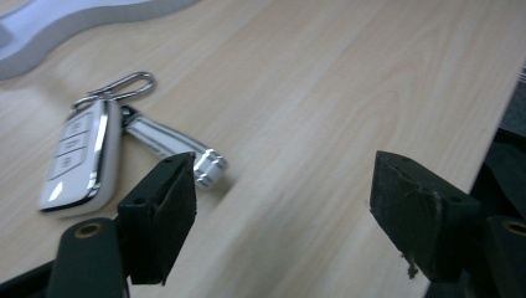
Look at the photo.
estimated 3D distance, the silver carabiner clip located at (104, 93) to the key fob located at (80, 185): 3.2 inches
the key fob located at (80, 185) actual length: 2.6 inches
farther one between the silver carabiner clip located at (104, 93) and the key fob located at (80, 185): the silver carabiner clip
